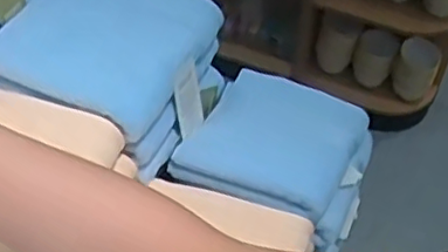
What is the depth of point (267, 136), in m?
0.71
